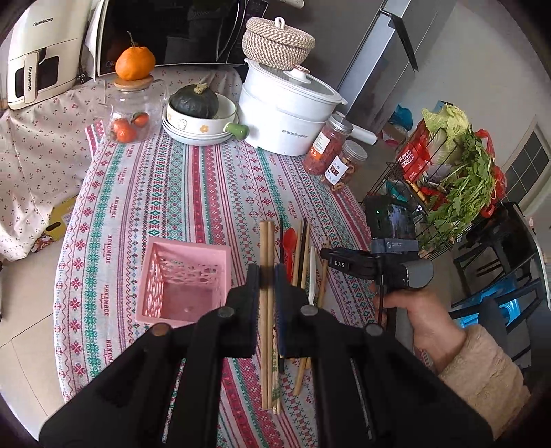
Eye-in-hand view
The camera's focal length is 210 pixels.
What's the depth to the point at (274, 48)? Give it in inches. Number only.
13.7
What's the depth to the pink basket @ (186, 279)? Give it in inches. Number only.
9.1
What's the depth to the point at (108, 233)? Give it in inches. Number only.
9.4
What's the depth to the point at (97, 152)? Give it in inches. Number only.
12.3
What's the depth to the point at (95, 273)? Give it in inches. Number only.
8.0
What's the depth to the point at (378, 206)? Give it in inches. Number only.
8.7
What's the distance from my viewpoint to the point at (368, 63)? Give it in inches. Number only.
18.0
